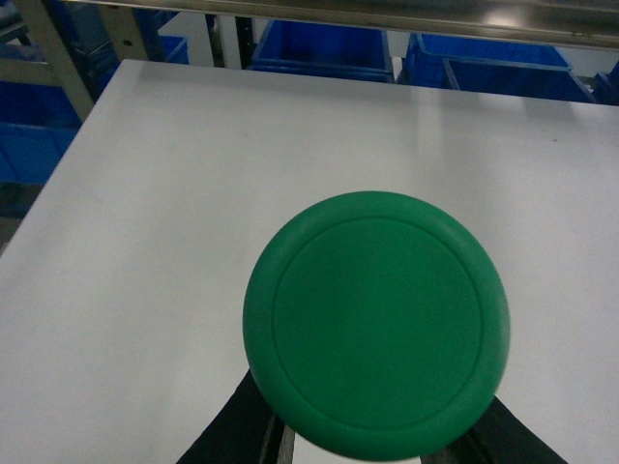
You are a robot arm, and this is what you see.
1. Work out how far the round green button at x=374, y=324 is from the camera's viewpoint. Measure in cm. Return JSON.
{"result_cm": 6.2}
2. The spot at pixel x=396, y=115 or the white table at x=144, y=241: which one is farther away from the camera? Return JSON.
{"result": "spot at pixel x=396, y=115"}
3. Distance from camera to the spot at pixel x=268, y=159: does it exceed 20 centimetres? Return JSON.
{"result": true}
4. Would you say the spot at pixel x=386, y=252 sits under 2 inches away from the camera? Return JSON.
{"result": false}
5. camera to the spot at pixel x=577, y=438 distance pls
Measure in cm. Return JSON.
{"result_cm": 24.8}
